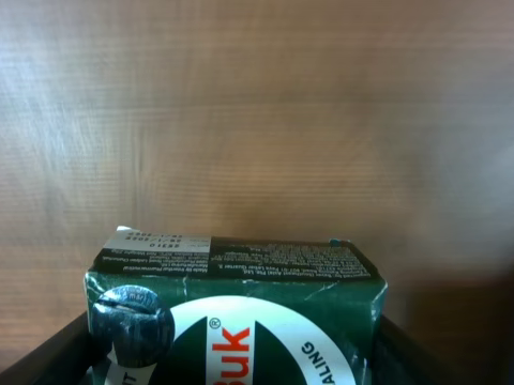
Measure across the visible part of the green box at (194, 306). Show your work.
Actual size ~ 6.1 cm
Opposite edges: (88, 306), (381, 306)
Size in the image = 381 - 88 = 293 px
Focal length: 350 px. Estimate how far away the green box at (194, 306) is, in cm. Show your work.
Distance = focal length * actual size / size in the image = 350 * 6.1 / 293 = 7.3 cm
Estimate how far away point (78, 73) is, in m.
0.14
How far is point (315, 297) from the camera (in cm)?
7.1
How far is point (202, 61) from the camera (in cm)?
13.8
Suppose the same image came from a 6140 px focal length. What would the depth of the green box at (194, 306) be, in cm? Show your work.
Distance = focal length * actual size / size in the image = 6140 * 6.1 / 293 = 127.8 cm
